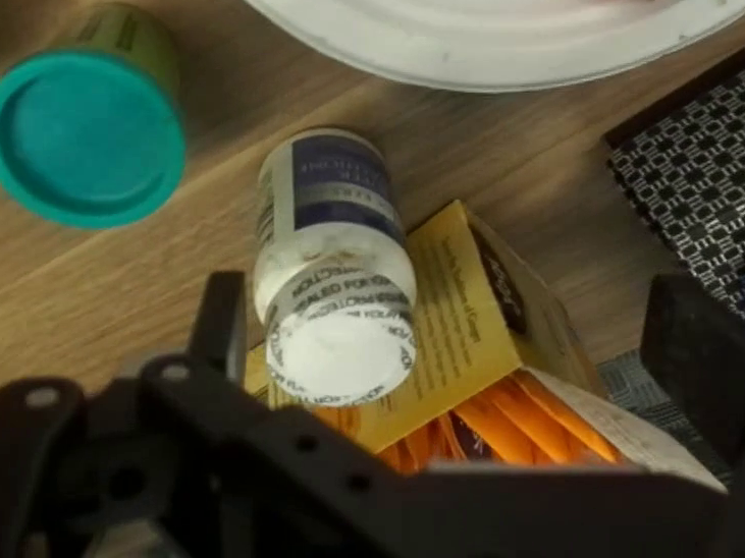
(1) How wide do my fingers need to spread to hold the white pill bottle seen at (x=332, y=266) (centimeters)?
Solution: 4.3 cm.
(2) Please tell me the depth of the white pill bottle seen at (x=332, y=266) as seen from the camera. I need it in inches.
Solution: 7.7 in.
